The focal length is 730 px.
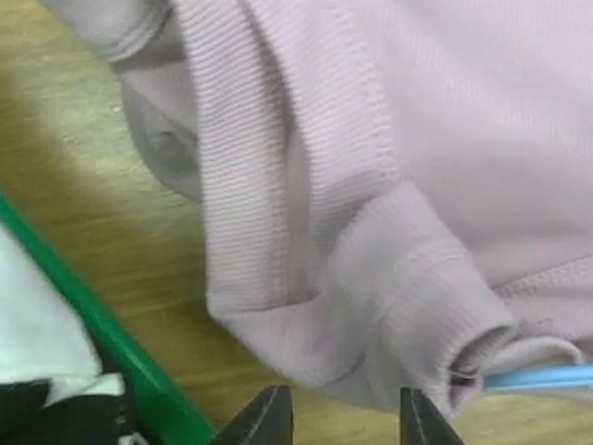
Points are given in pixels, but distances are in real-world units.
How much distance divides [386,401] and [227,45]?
0.092 metres

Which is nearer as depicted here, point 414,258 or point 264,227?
point 414,258

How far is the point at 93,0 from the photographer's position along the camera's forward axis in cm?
17.3

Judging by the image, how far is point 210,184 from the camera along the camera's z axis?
0.626 feet

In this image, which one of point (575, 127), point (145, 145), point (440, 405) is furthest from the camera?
point (145, 145)

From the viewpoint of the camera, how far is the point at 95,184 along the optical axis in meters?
0.236

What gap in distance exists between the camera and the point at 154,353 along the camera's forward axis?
23.9cm

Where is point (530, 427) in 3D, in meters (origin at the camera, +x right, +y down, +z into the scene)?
(0.084, 0.073, 0.248)

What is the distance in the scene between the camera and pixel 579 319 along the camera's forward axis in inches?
7.99

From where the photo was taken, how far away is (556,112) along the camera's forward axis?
0.195 m

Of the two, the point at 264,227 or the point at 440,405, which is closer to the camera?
the point at 440,405

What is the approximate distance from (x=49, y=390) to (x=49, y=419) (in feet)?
0.038

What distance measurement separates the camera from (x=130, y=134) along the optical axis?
0.771ft

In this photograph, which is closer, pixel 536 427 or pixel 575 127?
pixel 575 127

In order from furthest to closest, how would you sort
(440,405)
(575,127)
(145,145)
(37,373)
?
(145,145)
(575,127)
(440,405)
(37,373)

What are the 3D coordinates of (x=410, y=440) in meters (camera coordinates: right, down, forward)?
(0.018, 0.034, 0.110)

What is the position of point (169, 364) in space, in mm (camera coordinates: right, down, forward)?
(-41, 47, 239)

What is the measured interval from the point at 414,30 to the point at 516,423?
141 millimetres

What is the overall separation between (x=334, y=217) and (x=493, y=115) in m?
0.050

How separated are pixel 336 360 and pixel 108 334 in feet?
0.187

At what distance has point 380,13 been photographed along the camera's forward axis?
0.188 meters

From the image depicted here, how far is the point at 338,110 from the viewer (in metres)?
0.182

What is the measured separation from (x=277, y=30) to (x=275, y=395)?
0.084m
